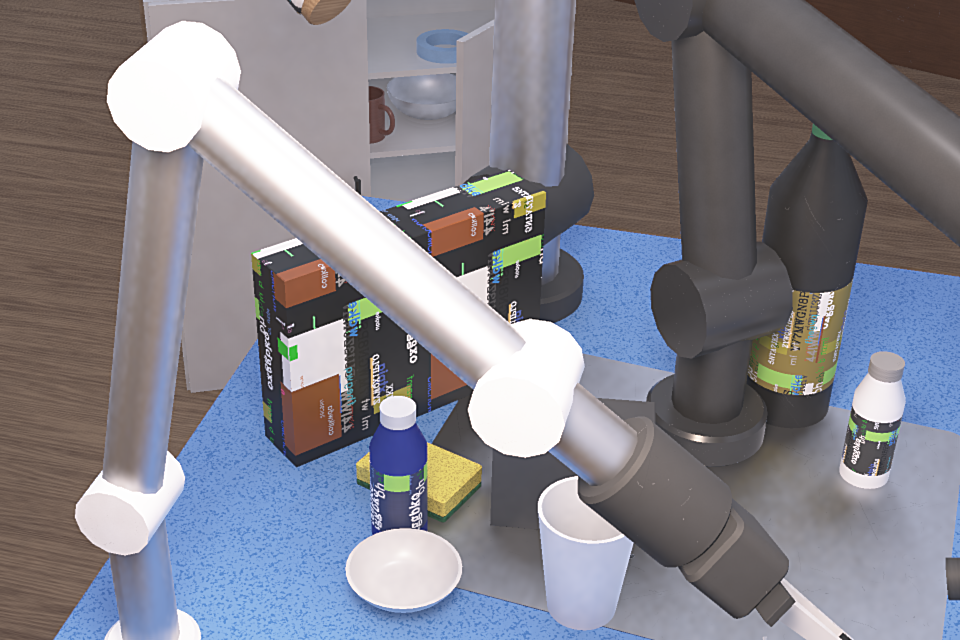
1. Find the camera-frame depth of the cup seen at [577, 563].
3.6 feet
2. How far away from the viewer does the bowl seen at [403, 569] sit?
4.0 feet
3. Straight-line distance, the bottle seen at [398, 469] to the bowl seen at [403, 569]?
0.3 feet
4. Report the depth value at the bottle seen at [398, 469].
3.9 feet
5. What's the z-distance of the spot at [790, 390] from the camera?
4.5 feet
